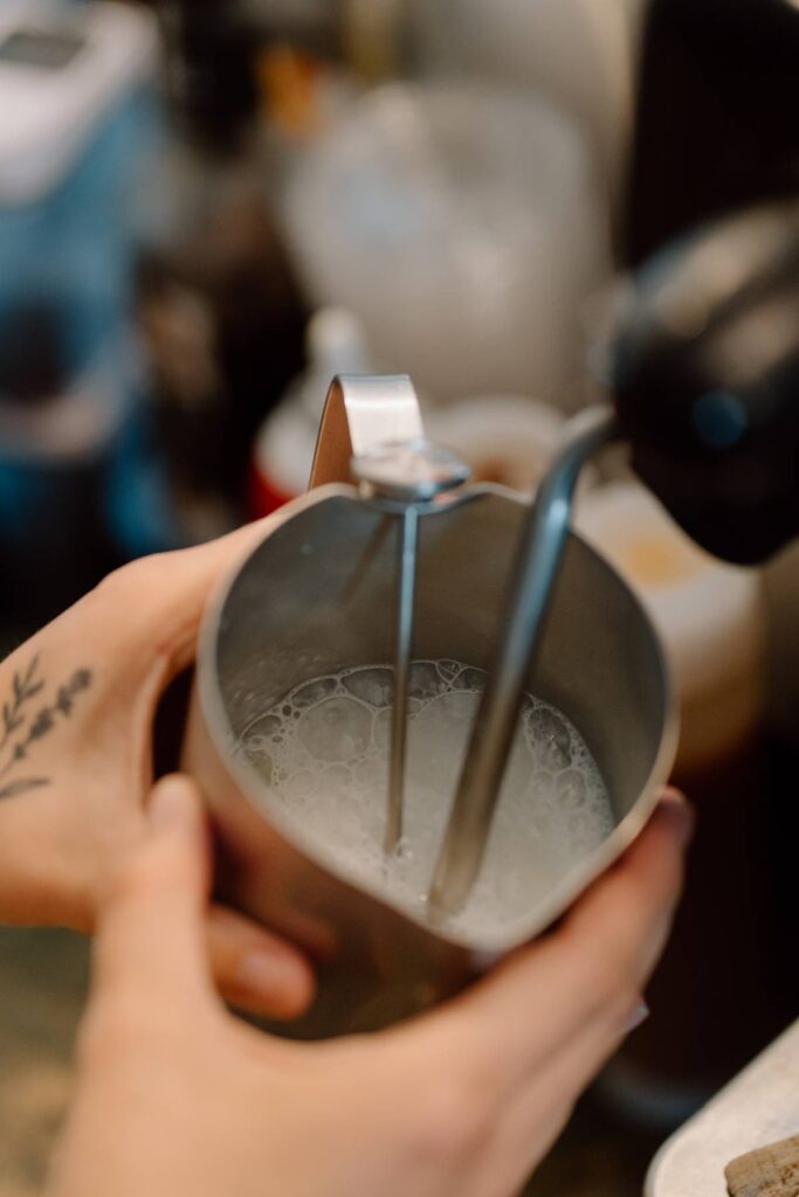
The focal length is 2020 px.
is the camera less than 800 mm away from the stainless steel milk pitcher yes
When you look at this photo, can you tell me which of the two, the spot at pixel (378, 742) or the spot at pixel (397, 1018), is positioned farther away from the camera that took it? spot at pixel (378, 742)
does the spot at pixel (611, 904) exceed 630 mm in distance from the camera no
